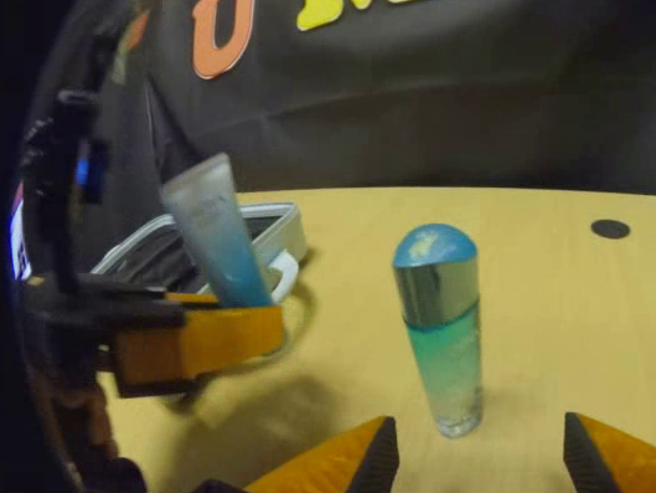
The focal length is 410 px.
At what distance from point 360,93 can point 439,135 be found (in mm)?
181

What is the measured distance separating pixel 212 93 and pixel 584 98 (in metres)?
0.745

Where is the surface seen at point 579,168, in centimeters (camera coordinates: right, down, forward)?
(41.2, -16.3, 58.4)

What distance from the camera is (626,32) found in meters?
0.448

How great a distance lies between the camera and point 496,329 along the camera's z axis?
0.976ft

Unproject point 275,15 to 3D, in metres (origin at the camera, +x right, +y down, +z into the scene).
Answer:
(-0.159, -0.541, 0.733)

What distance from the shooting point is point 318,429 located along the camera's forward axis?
250 millimetres

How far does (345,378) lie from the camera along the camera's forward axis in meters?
0.291

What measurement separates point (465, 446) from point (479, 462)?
0.016 metres

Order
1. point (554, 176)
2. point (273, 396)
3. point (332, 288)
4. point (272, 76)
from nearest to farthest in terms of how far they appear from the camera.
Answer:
point (273, 396) < point (332, 288) < point (554, 176) < point (272, 76)

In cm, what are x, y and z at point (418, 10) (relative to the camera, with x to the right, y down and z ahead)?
(11.4, -47.3, 59.9)

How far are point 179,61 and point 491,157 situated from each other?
723 mm

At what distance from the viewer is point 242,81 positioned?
2.683 ft

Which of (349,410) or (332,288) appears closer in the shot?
(349,410)

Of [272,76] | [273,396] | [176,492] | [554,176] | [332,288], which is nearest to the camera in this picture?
[176,492]

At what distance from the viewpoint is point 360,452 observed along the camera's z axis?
4.60 inches

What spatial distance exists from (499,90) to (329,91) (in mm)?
326

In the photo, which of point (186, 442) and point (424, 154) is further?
point (424, 154)

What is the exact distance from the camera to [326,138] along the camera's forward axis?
2.637 feet

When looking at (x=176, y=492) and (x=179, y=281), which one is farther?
(x=179, y=281)

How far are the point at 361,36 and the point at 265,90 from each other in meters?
0.247

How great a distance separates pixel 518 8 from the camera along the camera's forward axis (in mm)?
517

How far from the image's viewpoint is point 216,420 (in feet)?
0.911
